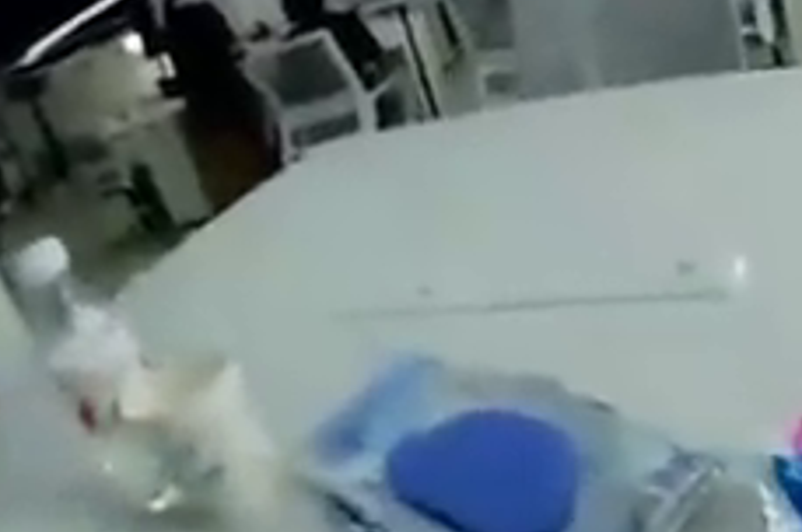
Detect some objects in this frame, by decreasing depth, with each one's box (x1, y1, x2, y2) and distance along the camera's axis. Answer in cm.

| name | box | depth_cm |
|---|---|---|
| office chair | [245, 32, 378, 164] | 274.6 |
| clear plastic bottle | [11, 238, 144, 434] | 36.2 |

